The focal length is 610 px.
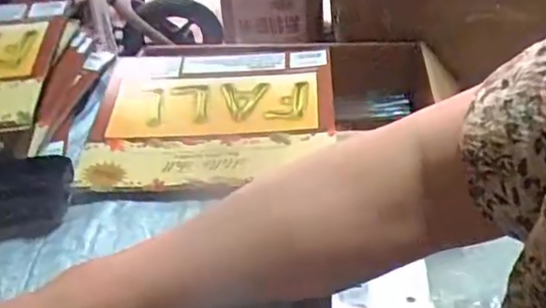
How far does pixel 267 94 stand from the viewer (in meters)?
0.50

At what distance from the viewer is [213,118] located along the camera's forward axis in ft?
1.61

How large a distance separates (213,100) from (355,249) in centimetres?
21.6

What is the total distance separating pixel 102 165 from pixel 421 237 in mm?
244

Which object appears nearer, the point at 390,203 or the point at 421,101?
the point at 390,203

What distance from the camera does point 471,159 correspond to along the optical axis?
1.014 ft

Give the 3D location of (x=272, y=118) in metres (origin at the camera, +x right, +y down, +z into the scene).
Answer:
(0.000, -0.028, 0.480)

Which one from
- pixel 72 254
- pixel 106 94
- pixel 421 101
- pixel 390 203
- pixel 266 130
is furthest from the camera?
pixel 421 101

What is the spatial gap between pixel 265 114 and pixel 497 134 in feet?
0.72

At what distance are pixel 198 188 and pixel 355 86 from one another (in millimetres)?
1048

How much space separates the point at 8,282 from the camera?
0.40 meters

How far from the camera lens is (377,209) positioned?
13.07 inches

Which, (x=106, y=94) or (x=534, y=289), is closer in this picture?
(x=534, y=289)

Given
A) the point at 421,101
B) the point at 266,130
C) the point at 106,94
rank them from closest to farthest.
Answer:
1. the point at 266,130
2. the point at 106,94
3. the point at 421,101

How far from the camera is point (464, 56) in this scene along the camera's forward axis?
154.7 cm

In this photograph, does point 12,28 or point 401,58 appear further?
point 401,58

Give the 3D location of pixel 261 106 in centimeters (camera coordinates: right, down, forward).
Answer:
(-0.9, -3.8, 49.1)

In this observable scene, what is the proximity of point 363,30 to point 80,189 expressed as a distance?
3.926ft

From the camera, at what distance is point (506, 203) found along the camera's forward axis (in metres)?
0.30

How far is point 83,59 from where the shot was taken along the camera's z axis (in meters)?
0.56

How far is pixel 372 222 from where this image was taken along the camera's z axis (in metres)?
0.33

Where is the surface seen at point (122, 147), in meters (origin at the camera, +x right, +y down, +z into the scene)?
(-0.116, -0.005, 0.472)

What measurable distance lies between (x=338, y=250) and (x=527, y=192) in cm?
10.4
